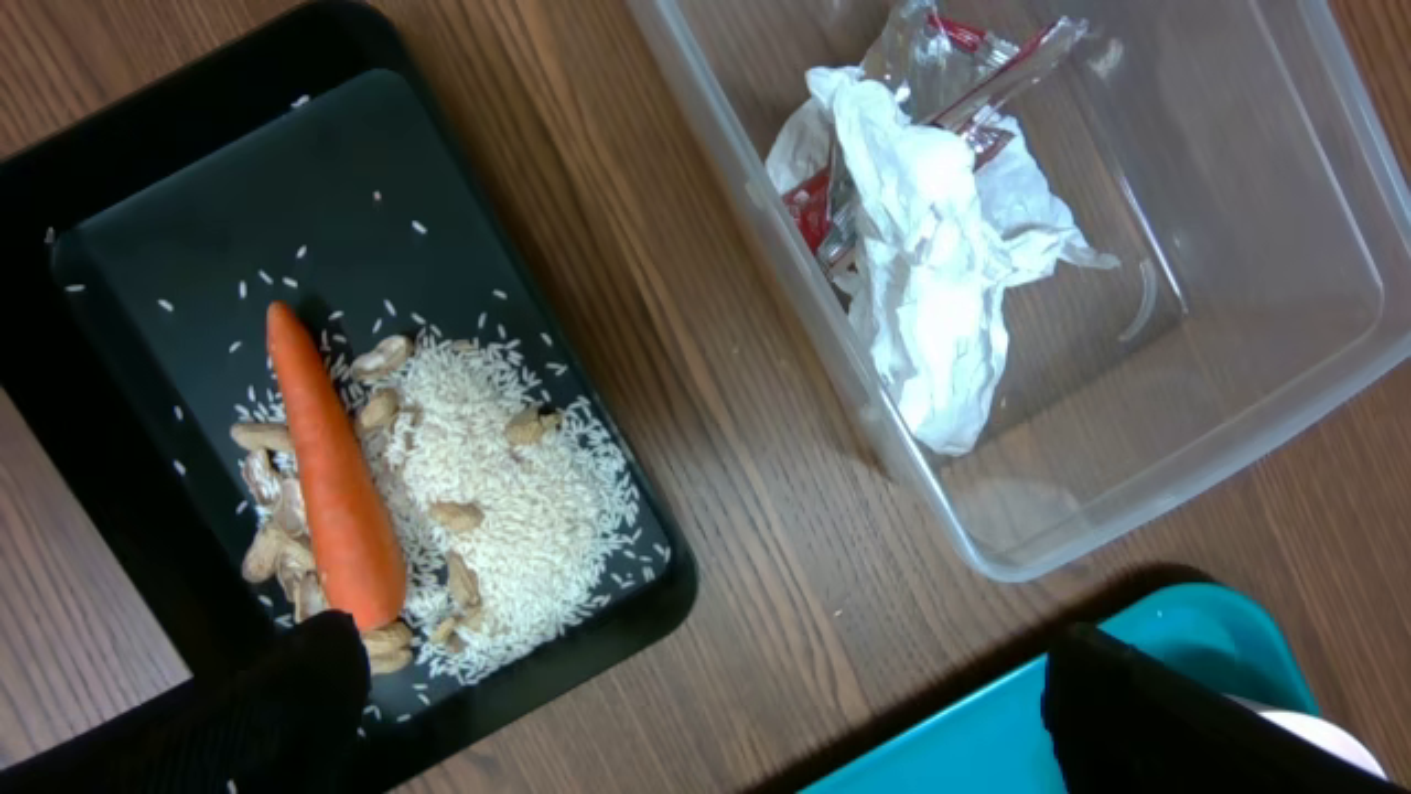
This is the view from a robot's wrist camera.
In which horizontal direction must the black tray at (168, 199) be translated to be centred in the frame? Right
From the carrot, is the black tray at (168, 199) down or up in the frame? Up
